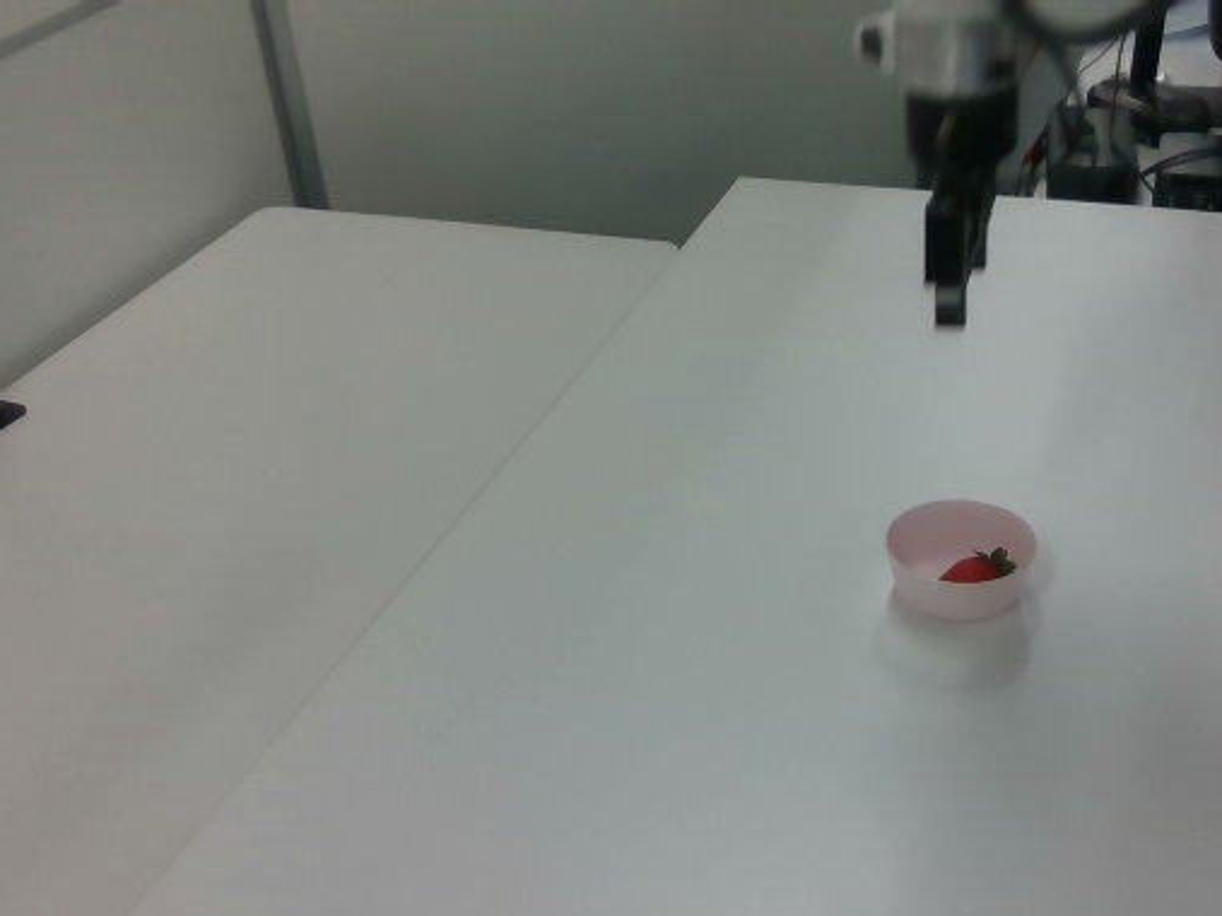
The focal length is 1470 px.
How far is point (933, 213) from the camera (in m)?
0.980
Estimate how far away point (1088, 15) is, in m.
0.813
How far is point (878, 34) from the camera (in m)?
1.000
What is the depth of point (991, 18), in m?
0.920
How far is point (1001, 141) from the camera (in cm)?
98.1
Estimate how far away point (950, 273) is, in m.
1.003
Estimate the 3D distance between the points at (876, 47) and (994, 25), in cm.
10.7
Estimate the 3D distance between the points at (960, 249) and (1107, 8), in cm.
20.6
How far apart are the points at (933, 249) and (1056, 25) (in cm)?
19.3
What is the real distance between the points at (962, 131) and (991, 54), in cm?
5.4
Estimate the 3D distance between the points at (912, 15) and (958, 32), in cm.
3.3
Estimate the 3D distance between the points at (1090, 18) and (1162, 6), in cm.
3.9
